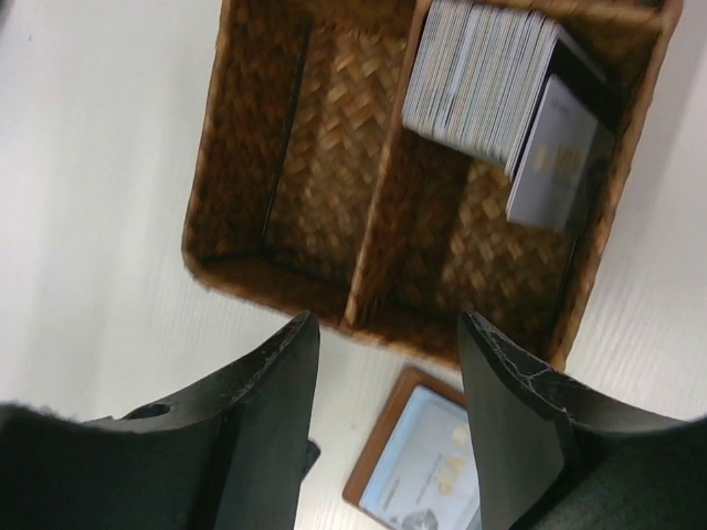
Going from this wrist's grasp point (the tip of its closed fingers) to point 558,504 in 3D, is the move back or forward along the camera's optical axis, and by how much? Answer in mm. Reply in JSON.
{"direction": "back", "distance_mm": 90}

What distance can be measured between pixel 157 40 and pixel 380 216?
0.235 m

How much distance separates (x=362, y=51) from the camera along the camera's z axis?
0.921 ft

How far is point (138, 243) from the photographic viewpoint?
363 millimetres

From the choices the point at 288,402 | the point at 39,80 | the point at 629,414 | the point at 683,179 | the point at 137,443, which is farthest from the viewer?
the point at 39,80

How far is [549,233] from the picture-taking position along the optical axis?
254 mm

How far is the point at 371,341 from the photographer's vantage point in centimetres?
21.7

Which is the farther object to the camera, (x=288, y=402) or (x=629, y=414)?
(x=288, y=402)

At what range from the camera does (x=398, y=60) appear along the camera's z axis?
27.3 centimetres

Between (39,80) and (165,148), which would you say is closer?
(165,148)

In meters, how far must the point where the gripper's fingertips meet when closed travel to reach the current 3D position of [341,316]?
0.092

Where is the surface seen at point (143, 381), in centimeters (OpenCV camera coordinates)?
(-15.8, 8.8, 37.3)

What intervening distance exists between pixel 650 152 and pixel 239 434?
24.9 cm

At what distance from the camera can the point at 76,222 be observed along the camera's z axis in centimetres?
38.3

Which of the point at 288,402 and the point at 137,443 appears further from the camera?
the point at 288,402

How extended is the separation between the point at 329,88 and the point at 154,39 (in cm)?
14.2

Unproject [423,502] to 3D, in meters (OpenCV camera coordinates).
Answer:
(0.045, 0.151, 0.298)

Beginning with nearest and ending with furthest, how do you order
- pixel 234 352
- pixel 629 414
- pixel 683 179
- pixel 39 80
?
pixel 629 414 → pixel 683 179 → pixel 234 352 → pixel 39 80

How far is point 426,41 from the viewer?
0.198m

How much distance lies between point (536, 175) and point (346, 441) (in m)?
0.213

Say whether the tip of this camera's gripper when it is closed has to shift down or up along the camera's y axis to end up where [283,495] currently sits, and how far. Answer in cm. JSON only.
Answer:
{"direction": "down", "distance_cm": 3.1}

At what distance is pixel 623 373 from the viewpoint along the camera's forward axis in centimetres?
25.0

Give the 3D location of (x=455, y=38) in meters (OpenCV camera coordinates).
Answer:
(0.042, -0.093, 0.193)

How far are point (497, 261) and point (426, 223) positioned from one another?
46mm

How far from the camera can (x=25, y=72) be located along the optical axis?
387 millimetres

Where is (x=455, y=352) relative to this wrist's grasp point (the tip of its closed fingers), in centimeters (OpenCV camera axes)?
(3.9, 2.5, 7.8)

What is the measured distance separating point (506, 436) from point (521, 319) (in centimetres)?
19.0
